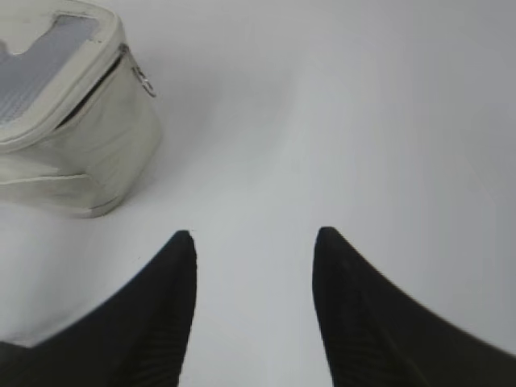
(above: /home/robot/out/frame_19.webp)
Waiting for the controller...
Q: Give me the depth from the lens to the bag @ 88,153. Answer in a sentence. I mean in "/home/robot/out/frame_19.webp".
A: The range from the camera to the bag @ 88,153 is 12.2 in.
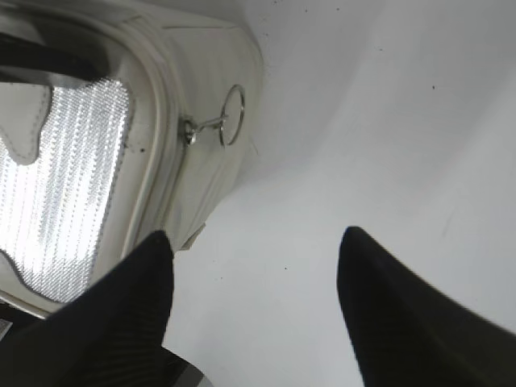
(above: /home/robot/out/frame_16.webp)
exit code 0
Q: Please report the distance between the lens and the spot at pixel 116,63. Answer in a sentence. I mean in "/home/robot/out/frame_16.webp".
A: Along the camera's viewing axis, the spot at pixel 116,63 is 5.0 in out.
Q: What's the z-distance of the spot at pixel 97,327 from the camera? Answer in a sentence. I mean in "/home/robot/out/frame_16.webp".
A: Along the camera's viewing axis, the spot at pixel 97,327 is 2.8 in out.
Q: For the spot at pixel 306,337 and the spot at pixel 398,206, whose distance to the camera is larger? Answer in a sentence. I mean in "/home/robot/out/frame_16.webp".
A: Depth comparison of the spot at pixel 306,337 and the spot at pixel 398,206: the farther is the spot at pixel 306,337.
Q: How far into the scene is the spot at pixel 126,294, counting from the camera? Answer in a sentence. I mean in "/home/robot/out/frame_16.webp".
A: The spot at pixel 126,294 is at a depth of 3.3 in.
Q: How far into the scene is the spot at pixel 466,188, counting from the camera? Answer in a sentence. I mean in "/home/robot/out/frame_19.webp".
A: Looking through the camera, the spot at pixel 466,188 is about 15.9 in away.
